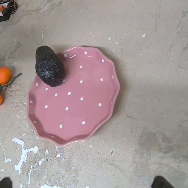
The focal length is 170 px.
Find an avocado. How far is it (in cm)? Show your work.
Pixel: (49, 66)
Endpoints: (35, 51), (62, 82)
Size in pixels = √((62 − 35)² + (82 − 51)²) = 41 px
Real size ≈ 8.0 cm
Depth = focal length × real size ÷ size in pixels = 170 × 8.0 ÷ 41 = 33.2 cm
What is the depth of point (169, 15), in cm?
34.3
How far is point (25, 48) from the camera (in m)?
0.470
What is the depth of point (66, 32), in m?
0.436
